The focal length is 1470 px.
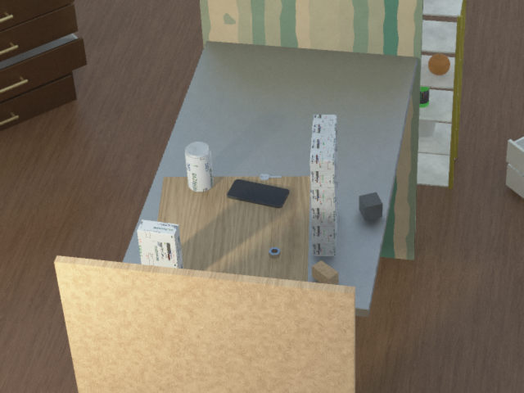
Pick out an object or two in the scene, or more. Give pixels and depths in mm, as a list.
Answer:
- block (370,206): 3675 mm
- box (160,244): 3468 mm

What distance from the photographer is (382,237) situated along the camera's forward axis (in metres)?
3.66

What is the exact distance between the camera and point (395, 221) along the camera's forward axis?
4.65 meters

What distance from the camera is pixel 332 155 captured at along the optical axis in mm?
3423

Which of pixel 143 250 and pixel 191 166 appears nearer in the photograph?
pixel 143 250

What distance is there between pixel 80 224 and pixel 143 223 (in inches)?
59.34

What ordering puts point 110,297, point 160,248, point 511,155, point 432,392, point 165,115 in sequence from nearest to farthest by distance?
point 110,297 < point 160,248 < point 432,392 < point 511,155 < point 165,115

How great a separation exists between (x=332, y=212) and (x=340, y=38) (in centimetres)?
87.2

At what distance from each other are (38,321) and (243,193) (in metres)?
1.12

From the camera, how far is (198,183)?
149.14 inches

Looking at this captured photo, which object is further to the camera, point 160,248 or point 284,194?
point 284,194

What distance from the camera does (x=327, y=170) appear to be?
3.43m

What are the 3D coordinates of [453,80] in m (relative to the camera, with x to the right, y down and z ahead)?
(0.615, -0.371, 4.709)

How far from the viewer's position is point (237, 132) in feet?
13.11

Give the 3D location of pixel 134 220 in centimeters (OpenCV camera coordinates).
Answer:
(-42.8, 8.1, 494.8)

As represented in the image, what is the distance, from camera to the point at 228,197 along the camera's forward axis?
12.423 ft

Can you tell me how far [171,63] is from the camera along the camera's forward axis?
562.1 cm

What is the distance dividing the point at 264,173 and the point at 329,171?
1.464 ft
